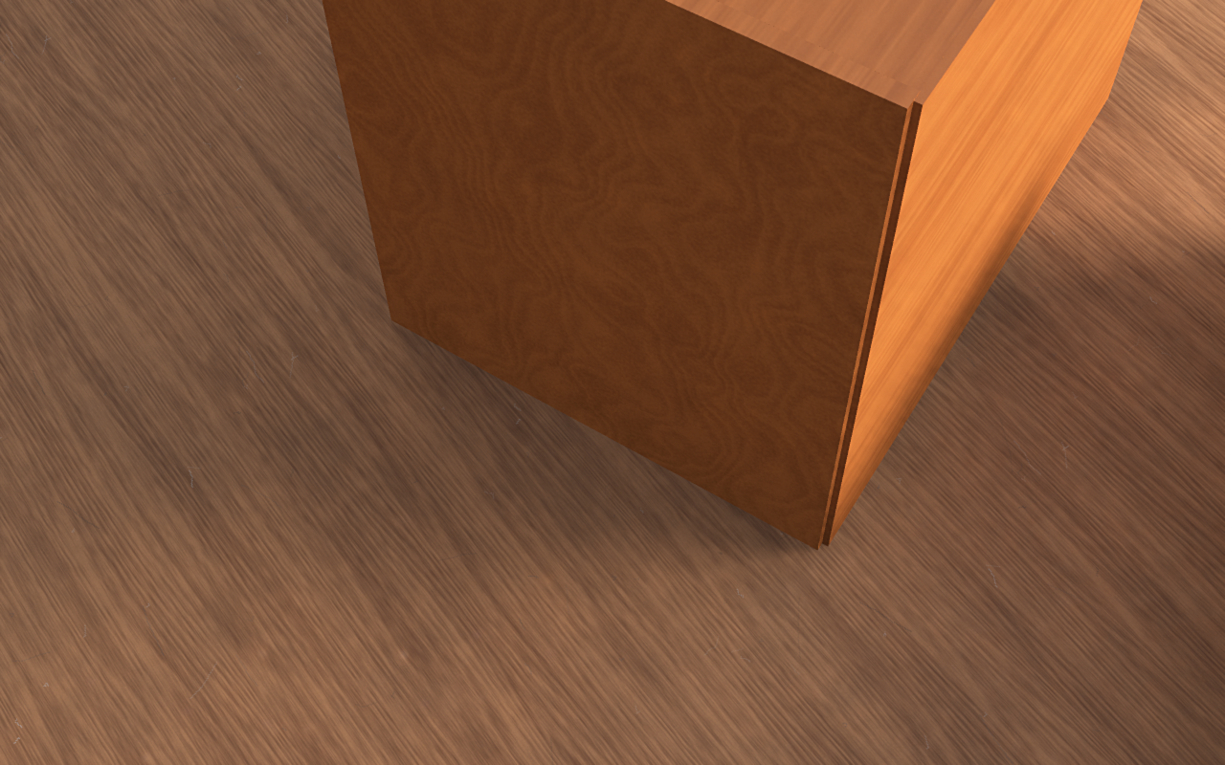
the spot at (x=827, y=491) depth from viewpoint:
0.818 m.
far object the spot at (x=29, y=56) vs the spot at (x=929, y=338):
The spot at (x=29, y=56).
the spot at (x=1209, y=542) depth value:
0.870 m.
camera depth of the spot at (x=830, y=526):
0.853 m.
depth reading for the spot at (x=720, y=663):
0.838 m.
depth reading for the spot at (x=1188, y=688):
0.829 m.
